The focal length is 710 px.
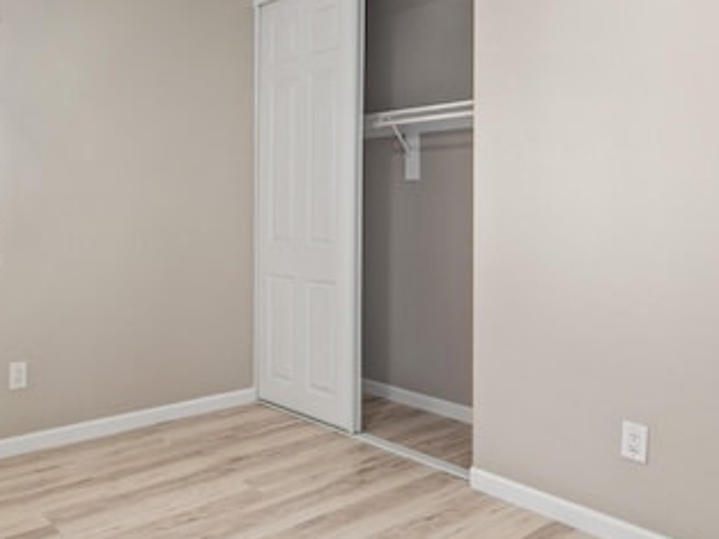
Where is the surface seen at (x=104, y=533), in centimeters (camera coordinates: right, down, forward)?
(-94, 96, 254)

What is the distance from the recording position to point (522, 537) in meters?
2.79

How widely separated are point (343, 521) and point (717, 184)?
5.71ft

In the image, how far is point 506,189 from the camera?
3.02 meters

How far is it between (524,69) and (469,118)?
906 millimetres

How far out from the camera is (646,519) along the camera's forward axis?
108 inches

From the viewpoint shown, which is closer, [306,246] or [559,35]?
[559,35]

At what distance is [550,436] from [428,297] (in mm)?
1460

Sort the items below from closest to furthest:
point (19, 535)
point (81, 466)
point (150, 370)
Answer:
point (19, 535)
point (81, 466)
point (150, 370)

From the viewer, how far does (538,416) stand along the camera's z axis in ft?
9.83

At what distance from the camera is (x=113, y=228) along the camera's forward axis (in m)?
3.50

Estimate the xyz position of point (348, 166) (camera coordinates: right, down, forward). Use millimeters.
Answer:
(-75, -535, 3642)

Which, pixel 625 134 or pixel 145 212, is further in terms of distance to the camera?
pixel 145 212

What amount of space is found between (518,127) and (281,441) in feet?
6.21

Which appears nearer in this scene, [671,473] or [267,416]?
[671,473]

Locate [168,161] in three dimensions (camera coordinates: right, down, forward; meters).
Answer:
(-1.05, -0.59, 3.71)

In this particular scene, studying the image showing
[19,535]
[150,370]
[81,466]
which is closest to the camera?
[19,535]

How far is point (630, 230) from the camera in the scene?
269cm

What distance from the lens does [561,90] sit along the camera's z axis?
282 centimetres

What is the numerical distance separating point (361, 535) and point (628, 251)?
4.56 ft

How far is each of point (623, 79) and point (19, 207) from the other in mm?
2588

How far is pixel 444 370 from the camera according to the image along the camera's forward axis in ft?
14.0

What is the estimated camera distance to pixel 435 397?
14.2 feet
